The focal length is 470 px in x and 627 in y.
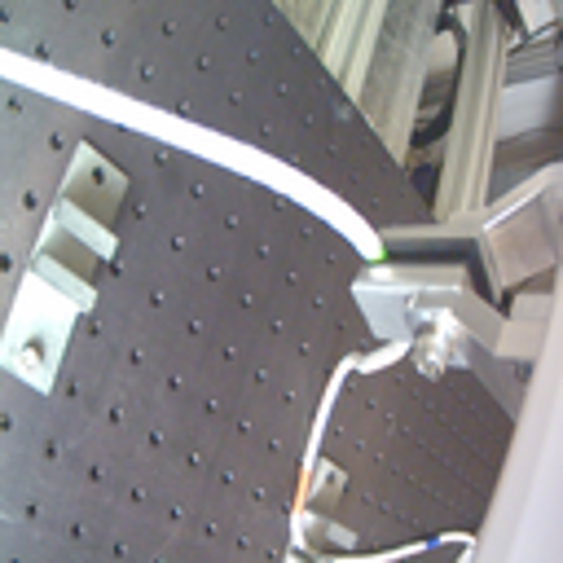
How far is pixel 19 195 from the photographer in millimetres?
194

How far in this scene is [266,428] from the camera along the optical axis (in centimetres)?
27.8

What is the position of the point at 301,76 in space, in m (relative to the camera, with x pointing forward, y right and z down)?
(0.297, 0.015, -0.103)

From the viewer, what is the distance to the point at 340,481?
312 mm

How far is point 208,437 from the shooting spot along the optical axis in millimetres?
255

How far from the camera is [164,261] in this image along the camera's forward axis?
0.240m

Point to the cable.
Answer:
[200, 138]

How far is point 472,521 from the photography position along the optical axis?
43.0 centimetres

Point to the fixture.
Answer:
(59, 252)

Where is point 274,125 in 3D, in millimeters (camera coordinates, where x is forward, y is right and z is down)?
(283, -2, -74)

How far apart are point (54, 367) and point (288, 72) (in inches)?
7.62

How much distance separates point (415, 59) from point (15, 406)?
56.8cm

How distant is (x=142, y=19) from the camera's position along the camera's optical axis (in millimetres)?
231

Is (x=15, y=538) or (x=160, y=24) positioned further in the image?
(x=160, y=24)

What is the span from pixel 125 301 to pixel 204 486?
0.295ft

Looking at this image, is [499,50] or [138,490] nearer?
[138,490]

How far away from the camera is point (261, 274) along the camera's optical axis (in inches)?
10.91

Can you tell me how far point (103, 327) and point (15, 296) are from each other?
4.5 cm

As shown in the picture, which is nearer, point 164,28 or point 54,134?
point 54,134
